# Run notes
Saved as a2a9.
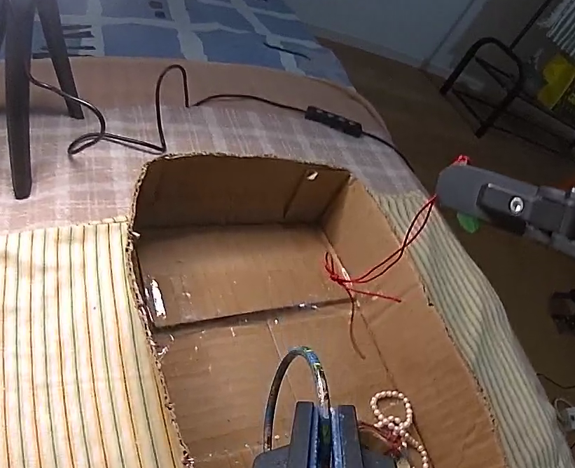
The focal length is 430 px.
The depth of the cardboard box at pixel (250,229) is 33.5 cm.
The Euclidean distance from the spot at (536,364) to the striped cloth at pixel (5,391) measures 106.4 cm.
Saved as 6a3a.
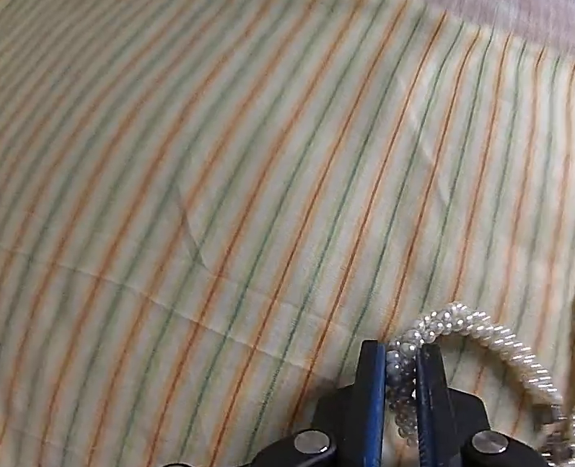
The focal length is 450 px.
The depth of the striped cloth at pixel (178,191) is 14.9 cm.
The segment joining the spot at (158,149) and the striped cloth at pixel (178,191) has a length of 1.8 cm.
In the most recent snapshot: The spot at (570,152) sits 16.3 cm from the camera.
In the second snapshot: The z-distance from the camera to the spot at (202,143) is 15.5 cm.
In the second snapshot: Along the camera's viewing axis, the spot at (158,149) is 15.3 cm out.
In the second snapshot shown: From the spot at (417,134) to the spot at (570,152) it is 7.2 cm.
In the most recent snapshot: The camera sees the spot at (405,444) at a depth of 12.5 cm.
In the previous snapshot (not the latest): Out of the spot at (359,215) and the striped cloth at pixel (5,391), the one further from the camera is the spot at (359,215).
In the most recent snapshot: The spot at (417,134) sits 16.1 cm from the camera.
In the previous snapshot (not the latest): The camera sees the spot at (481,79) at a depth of 212.7 cm.
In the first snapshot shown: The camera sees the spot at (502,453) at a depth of 21.2 cm.
